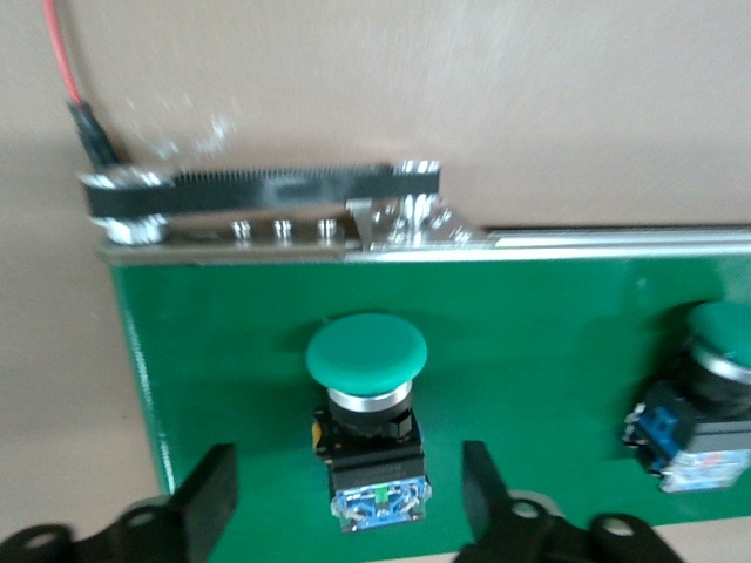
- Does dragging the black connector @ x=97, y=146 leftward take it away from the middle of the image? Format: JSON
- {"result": "yes"}
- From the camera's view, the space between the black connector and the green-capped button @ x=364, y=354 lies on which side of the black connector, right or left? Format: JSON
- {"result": "right"}
